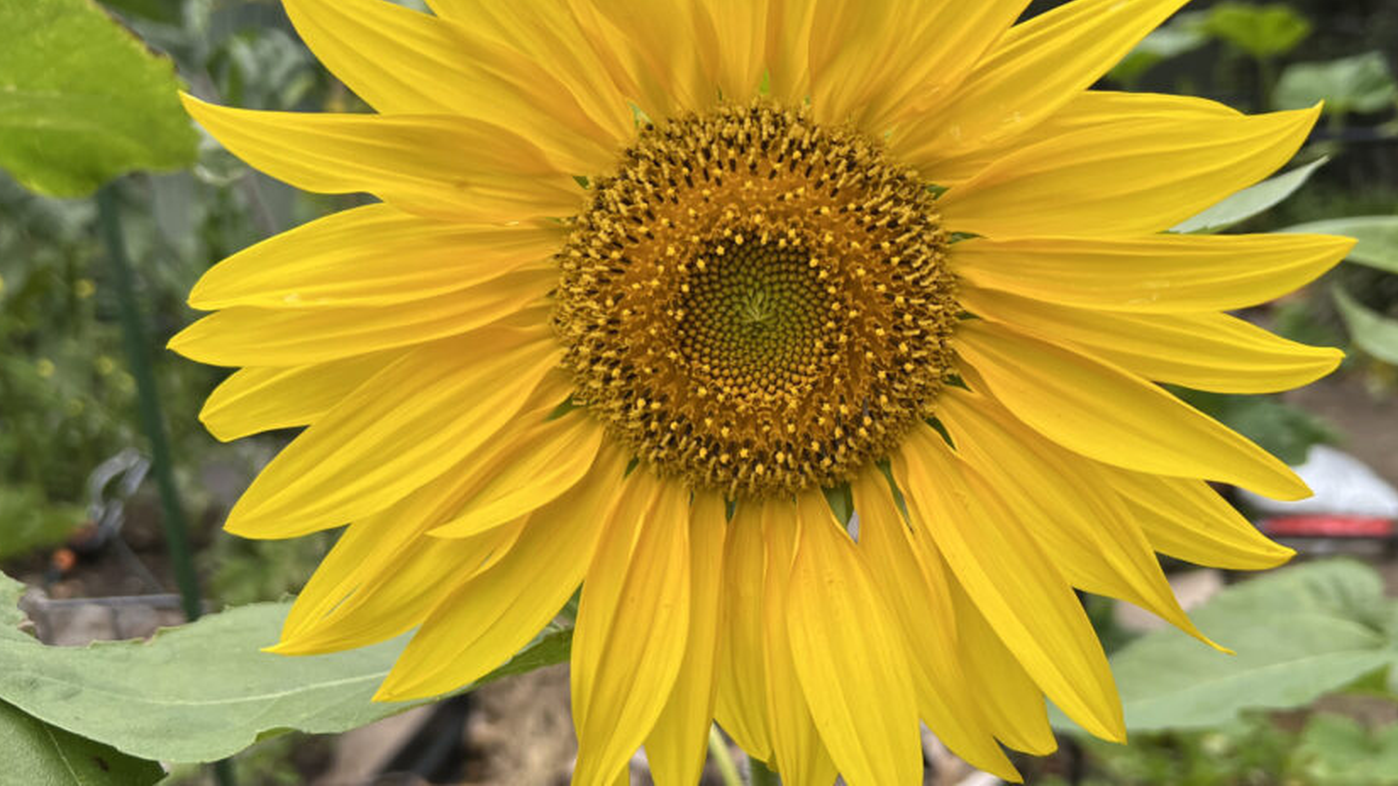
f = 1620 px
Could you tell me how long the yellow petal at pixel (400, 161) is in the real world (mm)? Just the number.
68
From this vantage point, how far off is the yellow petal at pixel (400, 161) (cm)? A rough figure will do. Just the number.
28
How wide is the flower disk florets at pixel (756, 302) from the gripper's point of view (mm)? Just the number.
77
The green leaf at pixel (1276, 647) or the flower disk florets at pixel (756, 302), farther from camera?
green leaf
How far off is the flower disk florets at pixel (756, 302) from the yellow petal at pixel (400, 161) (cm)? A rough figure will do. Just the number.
8
